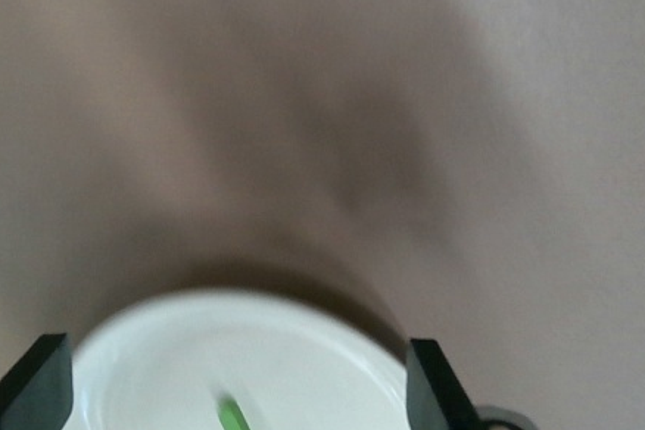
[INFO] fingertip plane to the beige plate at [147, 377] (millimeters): 107
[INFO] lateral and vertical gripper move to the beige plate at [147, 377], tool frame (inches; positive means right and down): (-2.1, 2.7)
